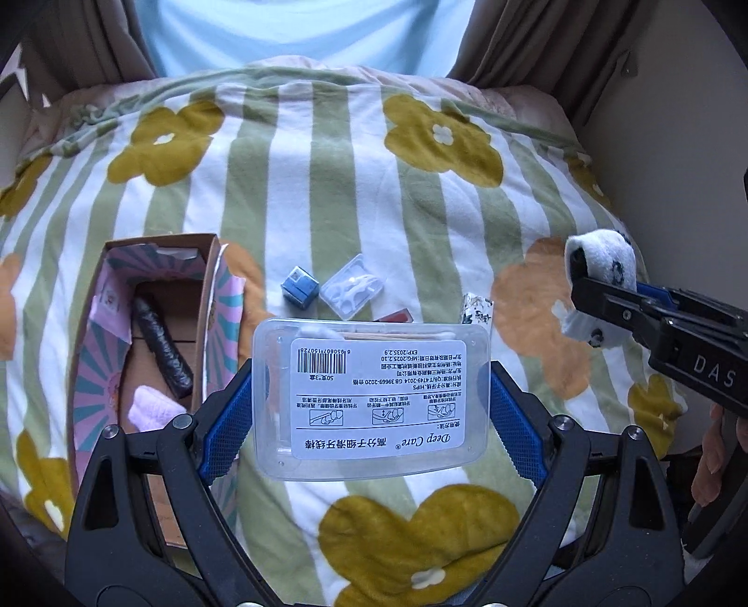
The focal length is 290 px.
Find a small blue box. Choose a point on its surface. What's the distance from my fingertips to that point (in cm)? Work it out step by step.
Where the fingertips would meet: at (374, 362), depth ≈ 13.1 cm
Small blue box: at (299, 287), depth ≈ 34.4 cm
Forward = object depth − fingertip depth = 34.4 − 13.1 = 21.3 cm
Right of the fingertips ≈ -9.2 cm
Down from the fingertips ≈ -3.4 cm
Distance = √(forward² + right² + down²) = √(21.3² + (-9.2)² + (-3.4)²) = 23.4 cm
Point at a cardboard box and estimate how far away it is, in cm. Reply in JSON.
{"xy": [183, 271], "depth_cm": 31.0}
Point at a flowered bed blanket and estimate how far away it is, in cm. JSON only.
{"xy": [310, 169], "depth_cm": 41.6}
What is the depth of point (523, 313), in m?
0.421
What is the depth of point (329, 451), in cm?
8.3
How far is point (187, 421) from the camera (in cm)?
6.7
